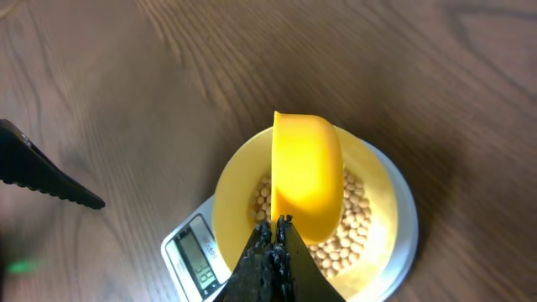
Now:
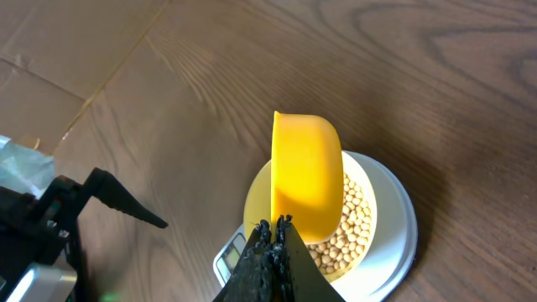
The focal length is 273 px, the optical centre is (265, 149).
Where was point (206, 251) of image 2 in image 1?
[153, 227]
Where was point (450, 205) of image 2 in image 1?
[452, 213]
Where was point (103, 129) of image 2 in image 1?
[23, 54]
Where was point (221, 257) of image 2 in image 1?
[173, 239]
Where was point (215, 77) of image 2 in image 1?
[183, 12]
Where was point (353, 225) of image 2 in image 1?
[349, 227]
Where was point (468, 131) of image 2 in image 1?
[484, 131]
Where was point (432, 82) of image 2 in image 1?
[451, 67]
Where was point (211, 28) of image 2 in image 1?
out of view
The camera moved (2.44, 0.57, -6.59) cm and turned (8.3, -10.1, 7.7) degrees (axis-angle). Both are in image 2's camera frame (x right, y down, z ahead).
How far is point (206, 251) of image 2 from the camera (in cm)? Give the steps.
Match in image 1: (153, 227)
Lens distortion: small
Corrected for the turn = (153, 227) rotated by (-8.3, 10.1, -7.7) degrees = (215, 278)
Disparity in y = 278 - 251 = 27 px
Pixels from centre = 278 - 149 = 129 px
Depth = (focal length * move down - pixels from centre * move ahead) / disparity = (273 * 0.57 - 129 * (-6.59)) / 27 = (155.61 - (-850.11)) / 27 = 1005.72 / 27 = 37.2 cm
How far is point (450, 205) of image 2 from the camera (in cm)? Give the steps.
Match in image 1: (452, 213)
Lens distortion: small
Corrected for the turn = (452, 213) rotated by (-8.3, 10.1, -7.7) degrees = (556, 236)
Disparity in x = 556 - 450 = 106 px
Pixels from centre = 556 - 265 = 291 px
Depth = (focal length * move right - pixels from centre * move ahead) / disparity = (273 * 2.44 - 291 * (-6.59)) / 106 = (666.12 - (-1917.69)) / 106 = 2583.81 / 106 = 24.4 cm
